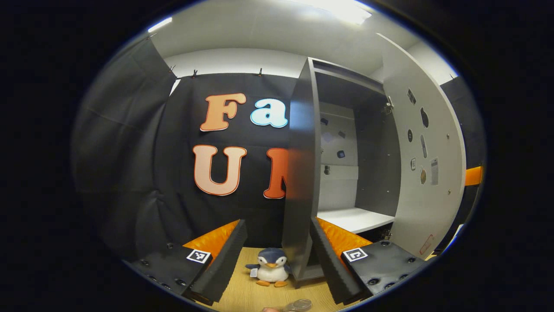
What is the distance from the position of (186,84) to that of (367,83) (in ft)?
3.715

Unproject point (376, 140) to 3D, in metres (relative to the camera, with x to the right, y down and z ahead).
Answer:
(0.436, -0.086, 0.484)

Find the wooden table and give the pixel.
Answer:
(242, 294)

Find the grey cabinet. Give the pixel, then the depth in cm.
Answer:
[303, 173], 36.9 cm

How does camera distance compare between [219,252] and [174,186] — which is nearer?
[219,252]

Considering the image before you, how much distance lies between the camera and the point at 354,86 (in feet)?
1.347

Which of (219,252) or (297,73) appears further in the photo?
(297,73)

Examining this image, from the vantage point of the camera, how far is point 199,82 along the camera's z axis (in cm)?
75.9

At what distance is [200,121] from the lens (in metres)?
0.715

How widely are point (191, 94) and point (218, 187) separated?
741 mm

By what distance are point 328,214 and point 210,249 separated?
520mm

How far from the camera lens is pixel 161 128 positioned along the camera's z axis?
2.146ft

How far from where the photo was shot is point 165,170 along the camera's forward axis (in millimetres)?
629

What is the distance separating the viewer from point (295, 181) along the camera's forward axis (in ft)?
1.423

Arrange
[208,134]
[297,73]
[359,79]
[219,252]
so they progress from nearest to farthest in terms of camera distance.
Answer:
[219,252]
[359,79]
[208,134]
[297,73]

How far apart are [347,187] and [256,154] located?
48.8 cm

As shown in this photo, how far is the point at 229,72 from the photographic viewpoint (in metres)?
0.832

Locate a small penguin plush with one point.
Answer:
(270, 268)

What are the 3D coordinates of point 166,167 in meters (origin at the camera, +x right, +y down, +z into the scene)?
(-0.652, 0.067, 0.636)

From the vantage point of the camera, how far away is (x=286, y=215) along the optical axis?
0.514 meters
